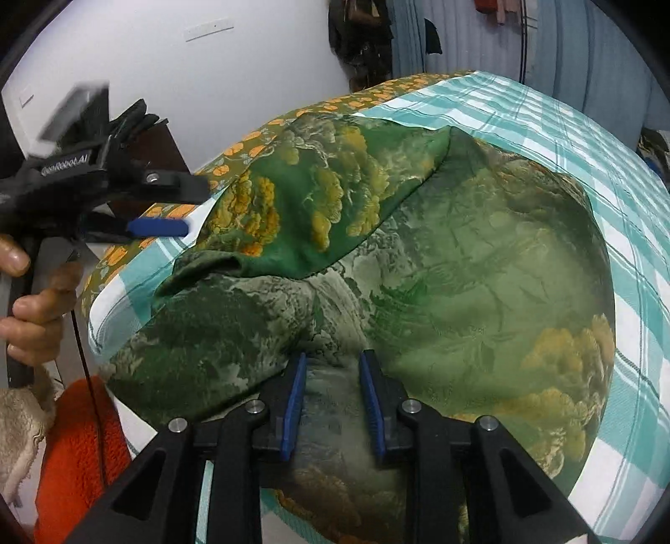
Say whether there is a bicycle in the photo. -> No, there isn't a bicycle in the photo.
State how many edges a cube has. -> A cube has 12 edges.
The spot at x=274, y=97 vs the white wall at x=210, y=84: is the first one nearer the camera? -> No.
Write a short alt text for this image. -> Gripper jaws over a green floral cloth
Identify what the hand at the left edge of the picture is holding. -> It is holding a black handheld gripper with a blue pad on its jaw.
